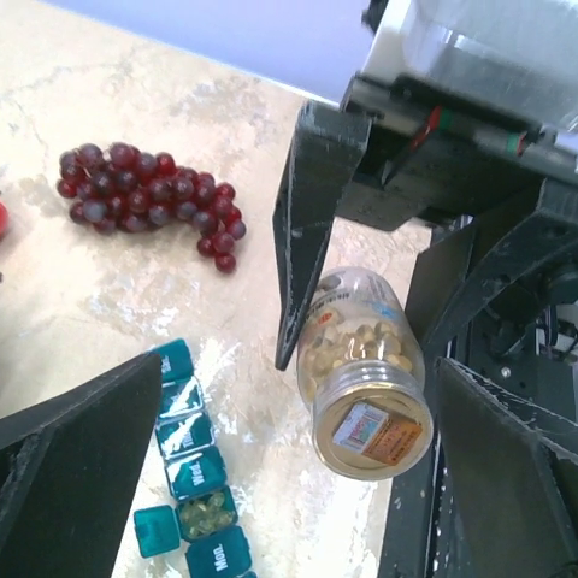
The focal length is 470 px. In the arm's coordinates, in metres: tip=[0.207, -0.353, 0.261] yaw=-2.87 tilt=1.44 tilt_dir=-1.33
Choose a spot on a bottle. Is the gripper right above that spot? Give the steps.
Bottle: at (360, 360)
Spot straight below the gripper: (252, 507)
Error right in the picture ≈ 0.023 m
Error up in the picture ≈ 0.007 m
Picture right, in the arm's axes = (cos(yaw), sin(yaw)) = (cos(-2.87), sin(-2.87)) = (-0.963, -0.268)
Picture up, in the arm's axes = (-sin(yaw), cos(yaw)) = (0.268, -0.963)
Move = error right · picture right + error up · picture up = 0.023 · (-0.963, -0.268) + 0.007 · (0.268, -0.963) = (-0.020, -0.013) m
New position = tip + move = (0.207, -0.353) + (-0.020, -0.013) = (0.187, -0.366) m
Length of the move = √((-0.020)² + (-0.013)²) = 0.024 m
Lined up (within 0.02 m)? 0.024 ≥ 0.02, so no
